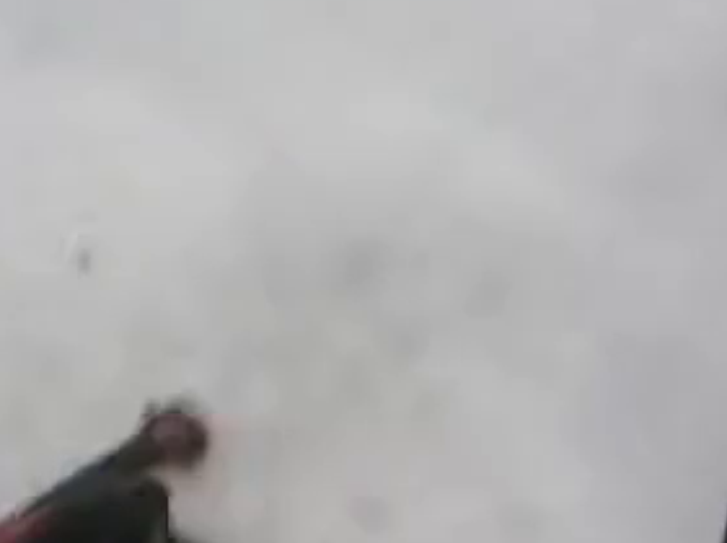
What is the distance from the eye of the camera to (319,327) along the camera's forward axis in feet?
1.213

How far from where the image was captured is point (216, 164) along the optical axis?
416 mm

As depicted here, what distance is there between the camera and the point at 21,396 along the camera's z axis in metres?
0.345

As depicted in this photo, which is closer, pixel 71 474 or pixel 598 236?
pixel 71 474

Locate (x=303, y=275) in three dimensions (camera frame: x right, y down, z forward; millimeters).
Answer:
(-18, 1, 383)

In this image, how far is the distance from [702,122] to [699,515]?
171mm

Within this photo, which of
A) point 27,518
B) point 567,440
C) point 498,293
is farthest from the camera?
point 498,293

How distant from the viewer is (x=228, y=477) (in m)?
0.331

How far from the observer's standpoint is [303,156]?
422 millimetres

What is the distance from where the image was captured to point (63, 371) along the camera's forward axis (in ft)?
1.155

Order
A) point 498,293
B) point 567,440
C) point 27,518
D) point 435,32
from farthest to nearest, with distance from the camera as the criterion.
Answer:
point 435,32 → point 498,293 → point 567,440 → point 27,518

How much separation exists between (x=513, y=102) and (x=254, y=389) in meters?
0.160

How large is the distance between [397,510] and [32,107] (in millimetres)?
194

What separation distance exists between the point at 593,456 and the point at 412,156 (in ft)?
0.425

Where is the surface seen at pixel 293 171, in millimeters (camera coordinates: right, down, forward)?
(-23, -33, 416)

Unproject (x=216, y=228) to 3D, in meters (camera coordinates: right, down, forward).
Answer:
(-0.045, -0.013, 0.395)

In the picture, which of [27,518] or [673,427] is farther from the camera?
[673,427]

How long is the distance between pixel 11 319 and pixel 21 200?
0.163ft

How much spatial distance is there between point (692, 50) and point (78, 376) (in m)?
0.266

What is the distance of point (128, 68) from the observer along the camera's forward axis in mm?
448

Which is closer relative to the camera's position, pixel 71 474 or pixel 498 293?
pixel 71 474

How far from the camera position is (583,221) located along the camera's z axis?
0.409 metres

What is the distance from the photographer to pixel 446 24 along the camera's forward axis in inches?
18.97
